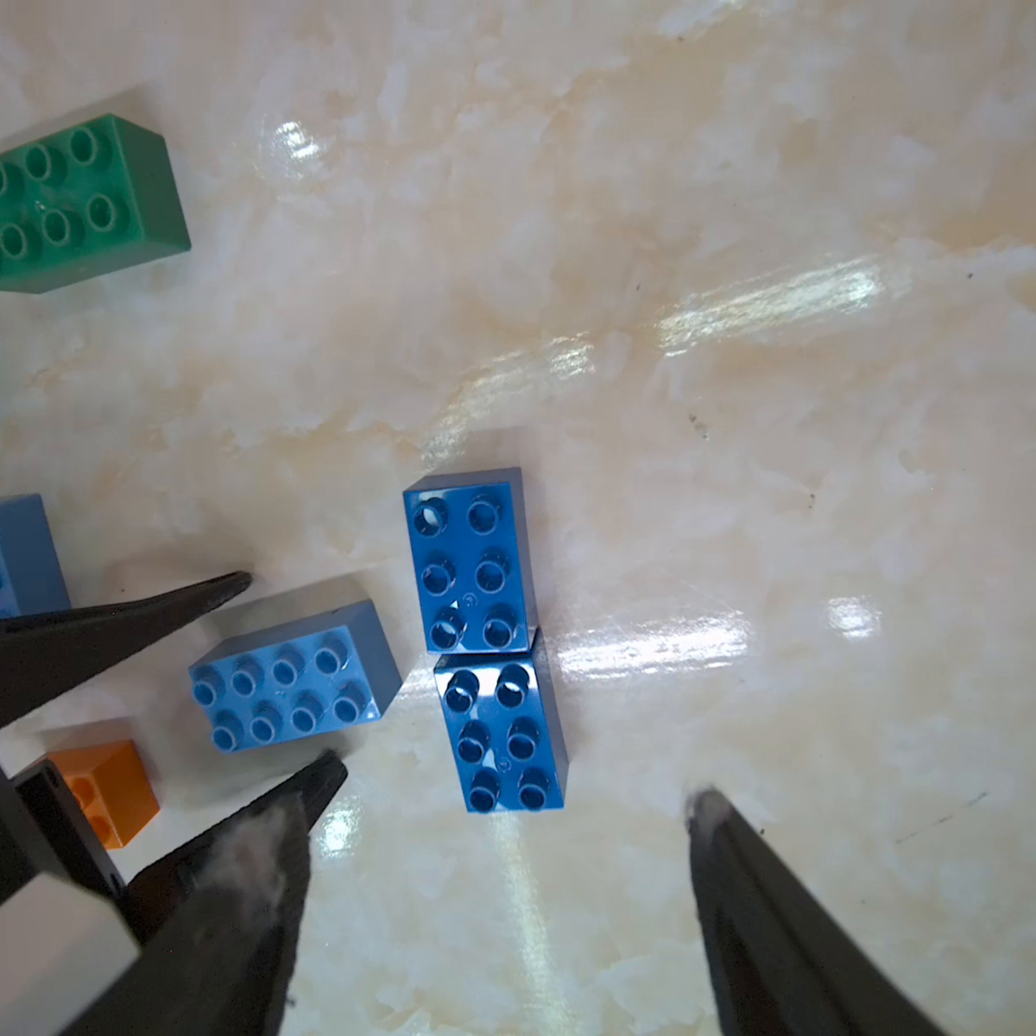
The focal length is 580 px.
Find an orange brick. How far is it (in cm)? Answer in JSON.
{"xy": [105, 779], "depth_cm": 22.1}
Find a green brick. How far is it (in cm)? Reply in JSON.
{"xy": [66, 210], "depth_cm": 16.9}
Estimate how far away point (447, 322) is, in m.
0.17
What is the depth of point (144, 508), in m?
0.21
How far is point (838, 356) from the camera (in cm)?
15.4
